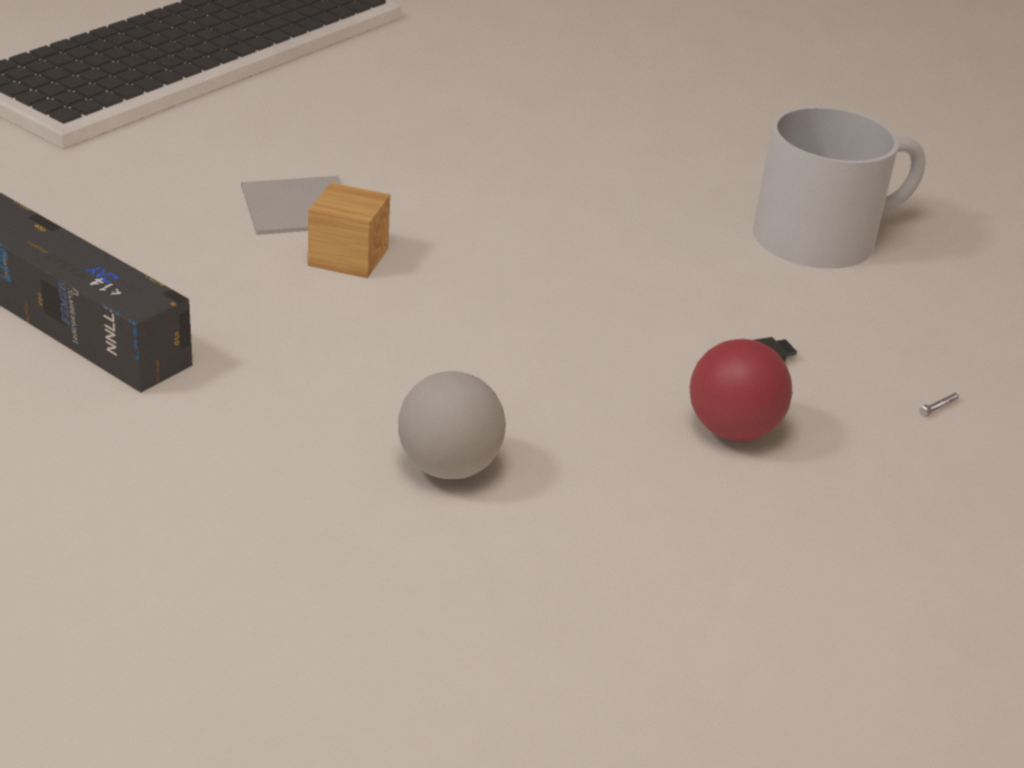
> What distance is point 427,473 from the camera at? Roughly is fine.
32 inches.
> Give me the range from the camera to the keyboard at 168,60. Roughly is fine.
47 inches.
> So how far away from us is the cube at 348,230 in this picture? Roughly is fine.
38 inches.
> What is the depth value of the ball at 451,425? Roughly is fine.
31 inches.
